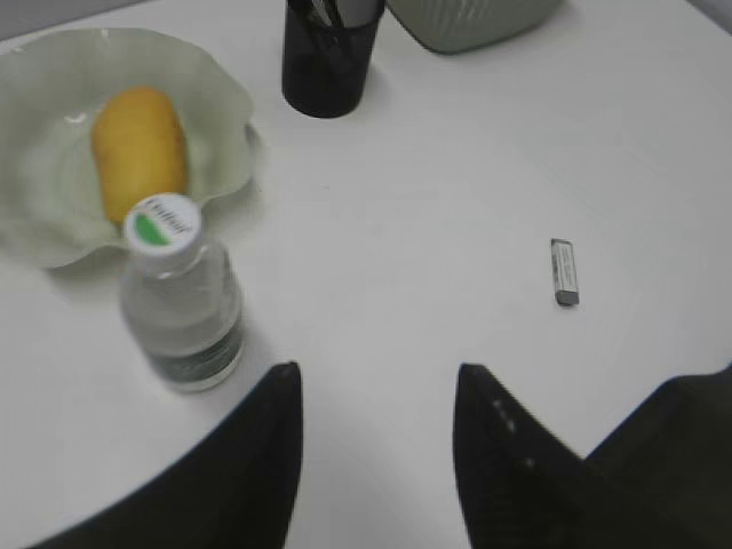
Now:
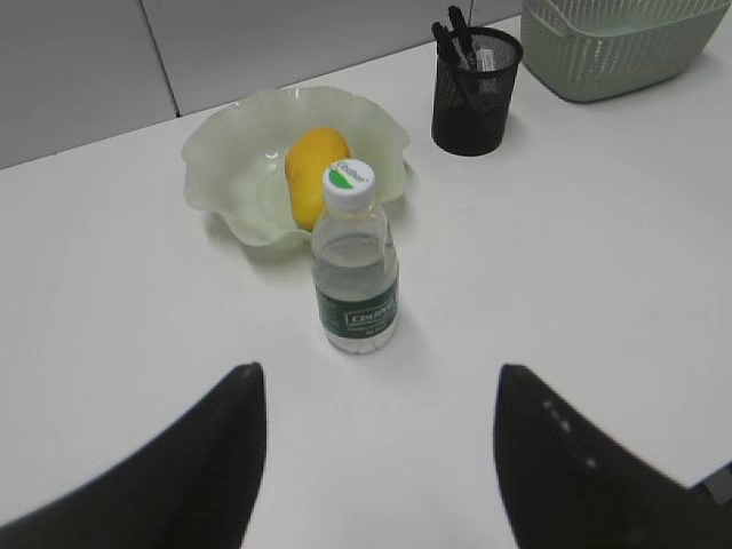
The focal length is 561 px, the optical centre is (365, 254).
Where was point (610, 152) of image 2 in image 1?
[474, 117]
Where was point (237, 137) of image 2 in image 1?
[19, 97]
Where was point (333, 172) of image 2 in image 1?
[142, 217]
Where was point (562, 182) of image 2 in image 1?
[425, 154]
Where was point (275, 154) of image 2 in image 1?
[79, 117]
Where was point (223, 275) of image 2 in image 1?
[15, 293]
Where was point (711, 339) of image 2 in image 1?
[566, 332]
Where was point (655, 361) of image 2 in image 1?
[515, 363]
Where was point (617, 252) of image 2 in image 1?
[480, 238]
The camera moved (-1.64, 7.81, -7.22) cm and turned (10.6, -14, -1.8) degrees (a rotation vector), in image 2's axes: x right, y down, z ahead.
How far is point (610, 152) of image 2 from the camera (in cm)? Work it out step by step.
In image 1: (474, 117)
Lens distortion: small
Corrected for the turn = (474, 117) rotated by (-10.6, 14, 1.8) degrees = (624, 223)
Parallax in y = 223 − 152 = 71 px
Pixels from centre = 223 − 254 = -31 px
Depth = (focal length × move down − pixels from centre × move ahead) / parallax = (561 × 7.81 − (-31) × (-7.22)) / 71 = (4381.41 − 223.82) / 71 = 4157.59 / 71 = 58.6 cm
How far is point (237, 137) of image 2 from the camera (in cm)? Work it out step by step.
In image 1: (19, 97)
Lens distortion: small
Corrected for the turn = (19, 97) rotated by (-10.6, 14, 1.8) degrees = (197, 208)
Parallax in y = 208 − 137 = 71 px
Pixels from centre = 208 − 254 = -46 px
Depth = (focal length × move down − pixels from centre × move ahead) / parallax = (561 × 7.81 − (-46) × (-7.22)) / 71 = (4381.41 − 332.12) / 71 = 4049.29 / 71 = 57.0 cm
